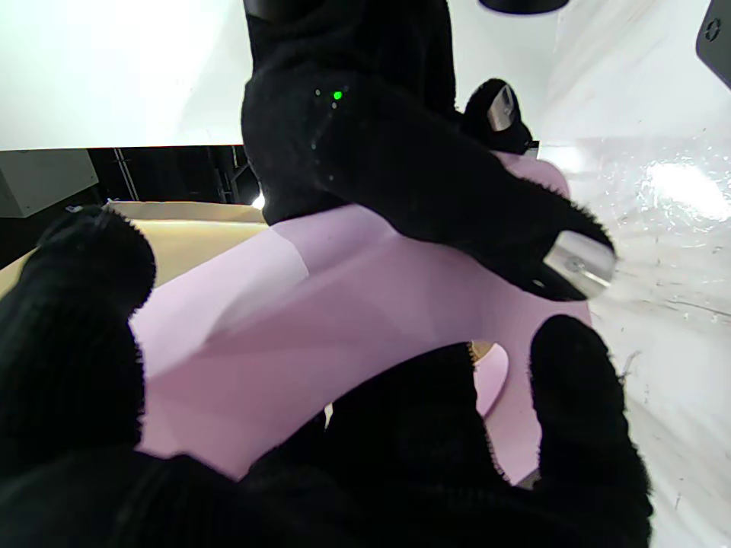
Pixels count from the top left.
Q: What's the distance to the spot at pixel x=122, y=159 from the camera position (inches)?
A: roughly 120.0 inches
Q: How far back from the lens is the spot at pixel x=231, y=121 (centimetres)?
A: roughly 124.1 centimetres
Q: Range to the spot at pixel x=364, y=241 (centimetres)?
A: roughly 10.7 centimetres
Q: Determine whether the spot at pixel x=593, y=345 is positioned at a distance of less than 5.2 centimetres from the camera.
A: no
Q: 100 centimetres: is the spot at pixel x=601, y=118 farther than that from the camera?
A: no
